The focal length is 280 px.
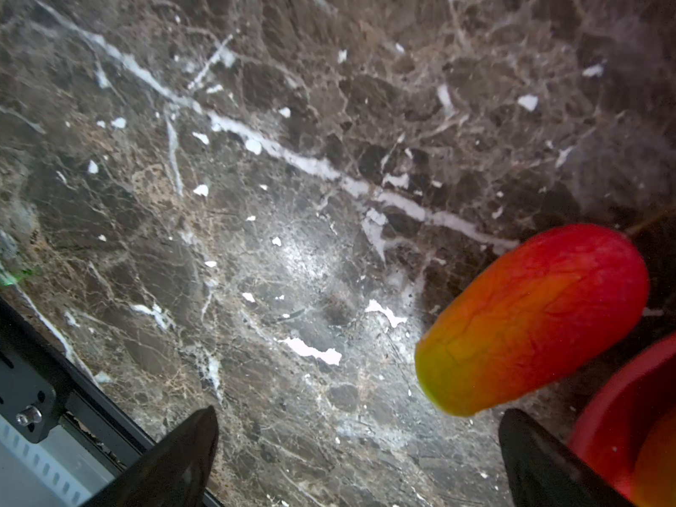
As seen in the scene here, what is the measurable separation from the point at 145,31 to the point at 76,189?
92 mm

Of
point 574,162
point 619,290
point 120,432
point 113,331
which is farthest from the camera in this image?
point 120,432

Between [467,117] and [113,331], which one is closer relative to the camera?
[467,117]

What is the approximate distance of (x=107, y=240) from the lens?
17.4 cm

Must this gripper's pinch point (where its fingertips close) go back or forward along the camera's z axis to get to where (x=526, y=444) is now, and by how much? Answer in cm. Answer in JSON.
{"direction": "back", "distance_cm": 1.8}

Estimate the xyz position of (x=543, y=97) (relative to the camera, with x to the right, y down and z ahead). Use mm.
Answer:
(73, -51, 96)

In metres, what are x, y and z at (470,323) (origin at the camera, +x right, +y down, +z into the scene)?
(0.044, 0.022, 0.092)

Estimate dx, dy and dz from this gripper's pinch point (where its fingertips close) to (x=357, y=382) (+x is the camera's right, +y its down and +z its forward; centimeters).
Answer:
(0.4, 1.0, 5.0)

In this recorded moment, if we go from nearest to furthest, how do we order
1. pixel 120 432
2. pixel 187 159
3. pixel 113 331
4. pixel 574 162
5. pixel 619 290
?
pixel 619 290
pixel 574 162
pixel 187 159
pixel 113 331
pixel 120 432

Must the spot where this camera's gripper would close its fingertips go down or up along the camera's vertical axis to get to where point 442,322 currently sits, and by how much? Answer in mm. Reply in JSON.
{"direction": "up", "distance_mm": 29}

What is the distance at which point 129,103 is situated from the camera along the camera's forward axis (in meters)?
0.148

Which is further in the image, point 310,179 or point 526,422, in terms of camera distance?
point 310,179

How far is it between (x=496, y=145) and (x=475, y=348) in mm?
70

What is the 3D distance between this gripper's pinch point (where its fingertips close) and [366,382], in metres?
0.050

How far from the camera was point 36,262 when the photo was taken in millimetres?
196

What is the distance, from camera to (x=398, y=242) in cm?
12.3

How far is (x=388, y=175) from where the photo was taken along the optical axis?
0.388ft

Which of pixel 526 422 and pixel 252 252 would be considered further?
pixel 252 252

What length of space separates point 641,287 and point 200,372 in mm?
204

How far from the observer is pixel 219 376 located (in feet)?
0.564

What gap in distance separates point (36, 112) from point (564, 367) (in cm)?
26.9

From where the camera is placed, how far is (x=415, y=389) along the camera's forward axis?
13.5cm

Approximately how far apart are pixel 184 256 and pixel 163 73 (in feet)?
0.270

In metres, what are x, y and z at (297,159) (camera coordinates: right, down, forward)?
(-0.018, -0.039, 0.128)

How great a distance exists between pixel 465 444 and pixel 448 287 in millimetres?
75

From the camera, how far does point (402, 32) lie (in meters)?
0.106

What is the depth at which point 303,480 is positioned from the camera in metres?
0.170
